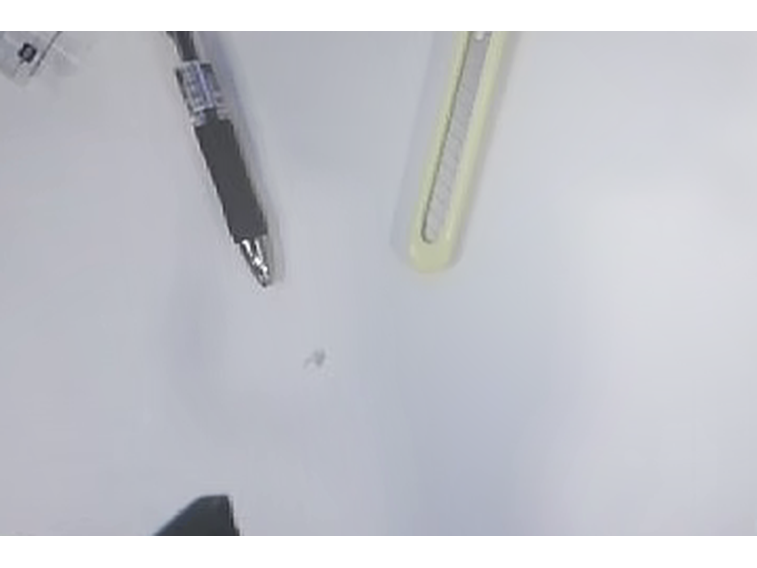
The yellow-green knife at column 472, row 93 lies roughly 214 mm from the fingertips.
